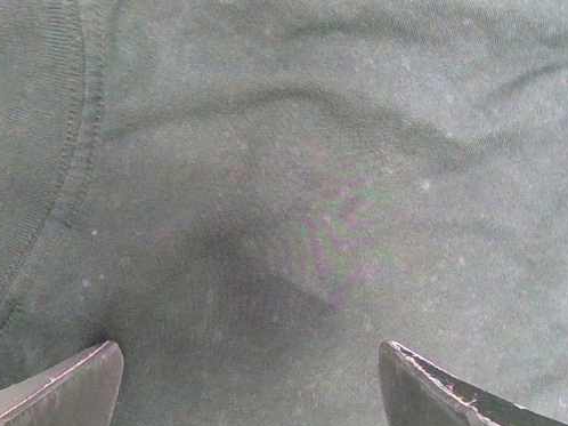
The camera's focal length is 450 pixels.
For the next grasp on the ribbed collar seen at column 37, row 207, shift left or shift right?
left
